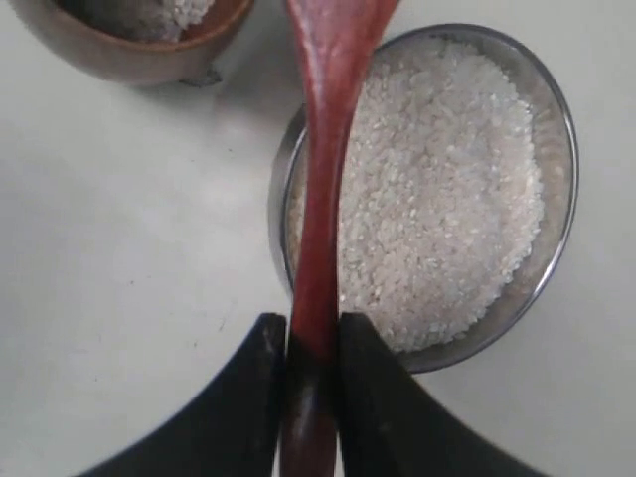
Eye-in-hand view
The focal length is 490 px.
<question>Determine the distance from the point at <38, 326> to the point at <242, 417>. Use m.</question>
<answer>0.172 m</answer>
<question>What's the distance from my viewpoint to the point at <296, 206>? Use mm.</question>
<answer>173 mm</answer>
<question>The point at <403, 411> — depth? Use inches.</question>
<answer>3.0 in</answer>
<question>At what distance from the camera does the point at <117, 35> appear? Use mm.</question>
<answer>168 mm</answer>
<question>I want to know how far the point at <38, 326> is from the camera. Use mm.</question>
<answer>208 mm</answer>
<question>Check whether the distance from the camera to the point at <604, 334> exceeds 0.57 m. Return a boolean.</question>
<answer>False</answer>
